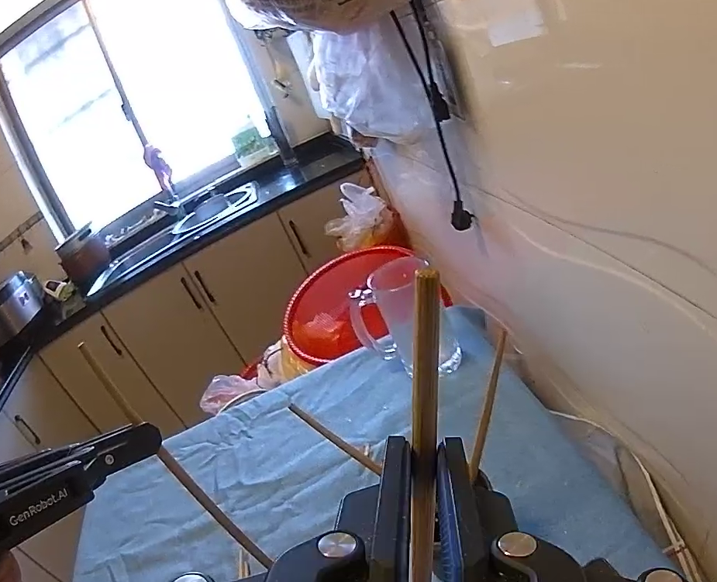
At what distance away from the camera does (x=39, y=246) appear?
187.9 cm

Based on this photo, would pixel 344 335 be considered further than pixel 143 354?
No

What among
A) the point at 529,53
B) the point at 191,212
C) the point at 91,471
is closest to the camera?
the point at 91,471

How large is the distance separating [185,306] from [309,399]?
1086mm

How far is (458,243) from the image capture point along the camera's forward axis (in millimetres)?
975

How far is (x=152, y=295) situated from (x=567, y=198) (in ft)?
4.798

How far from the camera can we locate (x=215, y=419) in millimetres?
731

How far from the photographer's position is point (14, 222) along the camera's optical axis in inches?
71.31

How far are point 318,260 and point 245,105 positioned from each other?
2.865 feet

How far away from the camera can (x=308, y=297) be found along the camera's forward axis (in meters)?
1.112

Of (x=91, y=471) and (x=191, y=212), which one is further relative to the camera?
(x=191, y=212)

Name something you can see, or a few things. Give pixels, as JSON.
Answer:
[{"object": "pale chopstick", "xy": [424, 380]}]

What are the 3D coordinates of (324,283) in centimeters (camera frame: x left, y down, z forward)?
(8.1, -1.9, 113.3)

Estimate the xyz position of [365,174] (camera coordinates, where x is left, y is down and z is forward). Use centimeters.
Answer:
(-1.8, -39.0, 156.6)

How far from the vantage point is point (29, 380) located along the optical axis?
1.419m

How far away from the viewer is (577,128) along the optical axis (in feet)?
1.319

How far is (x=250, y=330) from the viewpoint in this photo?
67.55 inches

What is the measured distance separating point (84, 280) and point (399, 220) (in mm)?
1378
